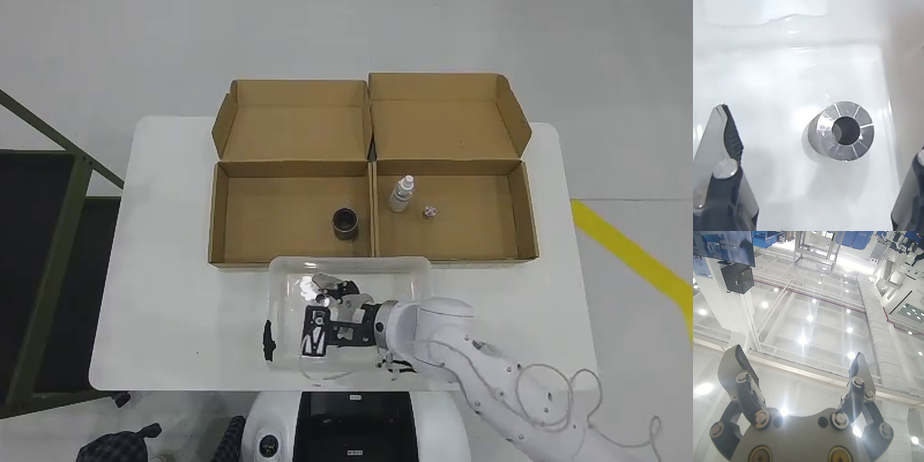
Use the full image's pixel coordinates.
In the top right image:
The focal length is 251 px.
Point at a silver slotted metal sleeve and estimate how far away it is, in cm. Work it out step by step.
Pixel: (841, 131)
Edge pixels: (823, 109), (861, 156)
Span in the image = sqrt((861 - 823)**2 + (156 - 109)**2) = 60 px
Physical span ~ 3.8 cm
Depth = focal length * physical span / span in the image = 251 * 3.8 / 60 = 15.9 cm
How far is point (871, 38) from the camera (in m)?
0.221
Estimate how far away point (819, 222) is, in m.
0.193
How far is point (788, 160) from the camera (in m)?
0.197
